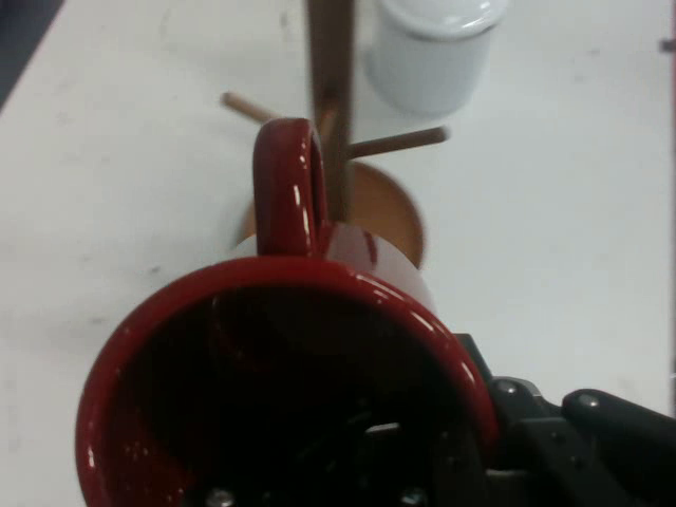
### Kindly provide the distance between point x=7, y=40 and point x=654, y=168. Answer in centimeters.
62 cm

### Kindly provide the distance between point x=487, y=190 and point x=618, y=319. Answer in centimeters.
15 cm

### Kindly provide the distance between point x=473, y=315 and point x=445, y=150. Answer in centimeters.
16 cm

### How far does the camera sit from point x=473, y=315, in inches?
20 in

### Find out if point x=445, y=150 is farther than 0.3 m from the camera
yes

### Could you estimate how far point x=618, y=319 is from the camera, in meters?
0.51 m

